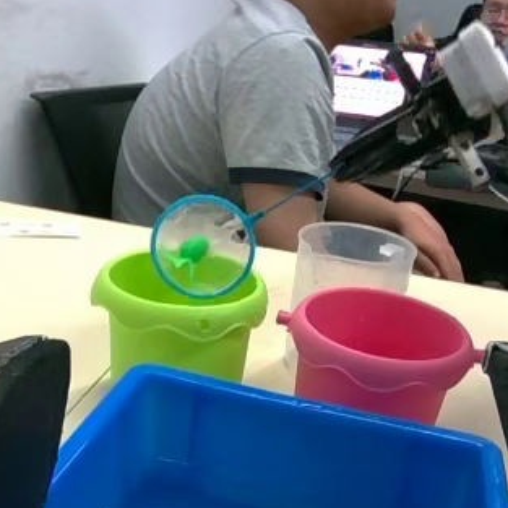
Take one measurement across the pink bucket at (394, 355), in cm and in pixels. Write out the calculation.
Actual size ≈ 11.4 cm
Edge pixels: (289, 332), (468, 371)
Apparent size = √((468 − 289)² + (371 − 332)²) = 183 px
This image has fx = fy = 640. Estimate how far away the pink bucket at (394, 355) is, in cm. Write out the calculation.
Depth = focal length × actual size / apparent size = 640 × 11.4 / 183 = 39.9 cm
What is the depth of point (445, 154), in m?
0.439
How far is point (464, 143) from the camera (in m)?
0.419
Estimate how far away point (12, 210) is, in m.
0.842
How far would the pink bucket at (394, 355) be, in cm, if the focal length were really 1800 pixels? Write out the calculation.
Depth = focal length × actual size / apparent size = 1800 × 11.4 / 183 = 112.1 cm
